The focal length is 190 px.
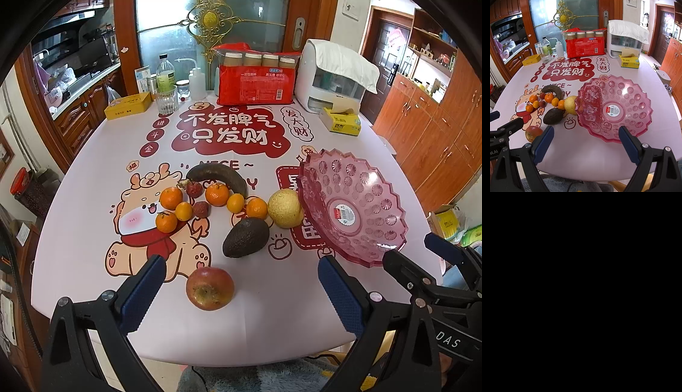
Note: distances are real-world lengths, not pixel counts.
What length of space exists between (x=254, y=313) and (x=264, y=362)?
3.40 inches

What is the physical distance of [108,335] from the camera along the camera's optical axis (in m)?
0.042

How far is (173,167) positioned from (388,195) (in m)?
0.518

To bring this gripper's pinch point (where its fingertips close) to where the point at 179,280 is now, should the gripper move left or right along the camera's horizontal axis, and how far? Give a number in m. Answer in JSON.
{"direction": "left", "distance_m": 0.099}

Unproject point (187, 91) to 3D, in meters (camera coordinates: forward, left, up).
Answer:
(0.606, 0.207, 0.442)

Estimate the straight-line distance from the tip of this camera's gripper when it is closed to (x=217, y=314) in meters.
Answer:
0.183

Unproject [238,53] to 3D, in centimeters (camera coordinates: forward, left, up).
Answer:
(44.9, 0.4, 48.3)

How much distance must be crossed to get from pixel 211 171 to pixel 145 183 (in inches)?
6.22

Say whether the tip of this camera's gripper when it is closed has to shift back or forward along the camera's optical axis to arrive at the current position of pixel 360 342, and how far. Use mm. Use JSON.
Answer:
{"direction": "back", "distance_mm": 88}

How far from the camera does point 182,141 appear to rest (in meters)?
0.466

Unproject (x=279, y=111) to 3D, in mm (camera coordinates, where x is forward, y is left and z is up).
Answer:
(596, -145, 337)

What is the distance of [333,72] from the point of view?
1.432ft

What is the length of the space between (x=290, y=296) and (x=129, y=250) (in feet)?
0.971

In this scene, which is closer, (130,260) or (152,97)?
(130,260)

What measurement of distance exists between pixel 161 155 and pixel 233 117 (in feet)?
0.868

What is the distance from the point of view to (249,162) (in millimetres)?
432

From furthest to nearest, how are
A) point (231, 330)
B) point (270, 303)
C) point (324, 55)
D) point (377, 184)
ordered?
point (324, 55), point (377, 184), point (270, 303), point (231, 330)

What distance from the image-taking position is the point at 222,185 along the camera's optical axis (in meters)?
0.341

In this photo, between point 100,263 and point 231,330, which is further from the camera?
point 100,263

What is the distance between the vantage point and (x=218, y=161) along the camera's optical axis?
427 mm

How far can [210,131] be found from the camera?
1.620ft

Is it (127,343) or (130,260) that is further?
(130,260)

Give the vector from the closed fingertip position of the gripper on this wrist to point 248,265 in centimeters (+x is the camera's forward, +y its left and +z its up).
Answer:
(16.8, -1.4, -6.7)

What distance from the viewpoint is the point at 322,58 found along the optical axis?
1.337ft

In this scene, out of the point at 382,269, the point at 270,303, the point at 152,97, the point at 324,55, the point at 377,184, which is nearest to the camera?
the point at 270,303

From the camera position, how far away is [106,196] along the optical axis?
355mm

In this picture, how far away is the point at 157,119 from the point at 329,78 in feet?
2.019
